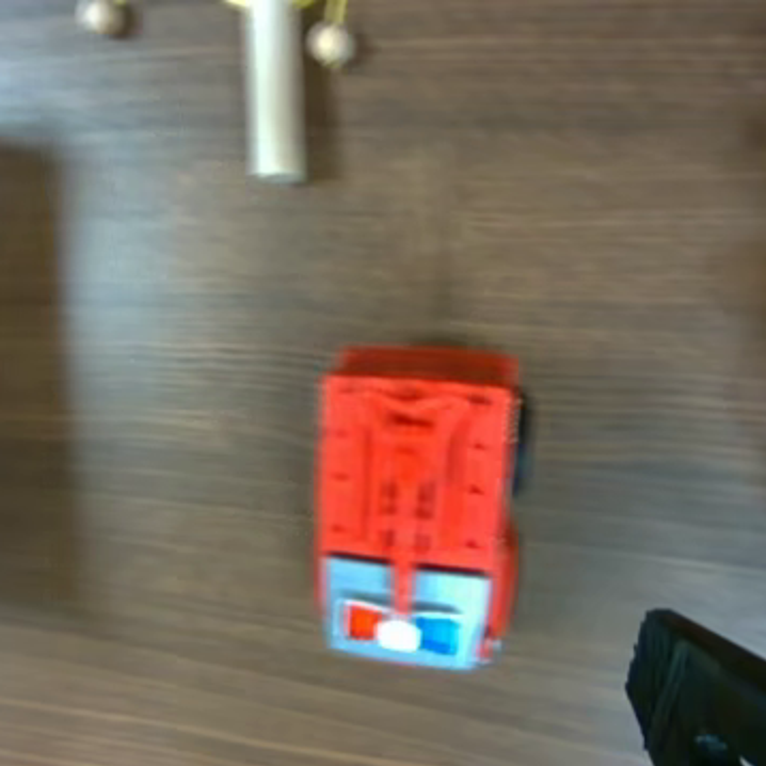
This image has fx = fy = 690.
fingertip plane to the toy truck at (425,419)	7 centimeters.
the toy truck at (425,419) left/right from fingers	3 centimeters to the right.
